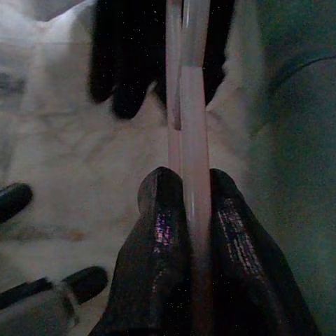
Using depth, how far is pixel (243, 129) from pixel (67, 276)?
I'd say 61.4 cm.

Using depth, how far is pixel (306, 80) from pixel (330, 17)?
I'd say 11.7 cm.

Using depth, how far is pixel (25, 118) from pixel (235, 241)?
I'd say 80.2 cm.

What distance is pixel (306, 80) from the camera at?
Somewhere near 47.5 cm.

